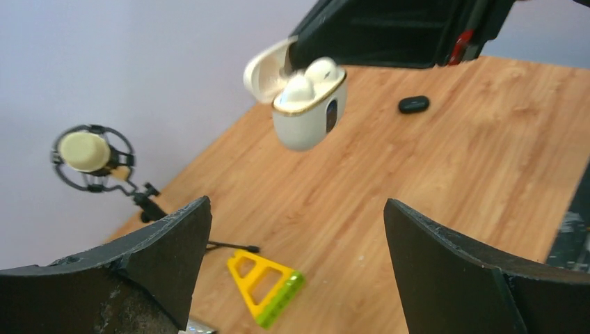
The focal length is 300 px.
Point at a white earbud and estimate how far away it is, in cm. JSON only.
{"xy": [322, 69], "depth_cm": 15.1}
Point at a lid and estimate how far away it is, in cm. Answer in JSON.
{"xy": [265, 78], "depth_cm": 14.5}
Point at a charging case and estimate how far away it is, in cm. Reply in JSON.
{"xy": [306, 120], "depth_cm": 14.1}
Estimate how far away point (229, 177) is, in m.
0.688
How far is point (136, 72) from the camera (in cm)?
59.3
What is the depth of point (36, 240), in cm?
57.2
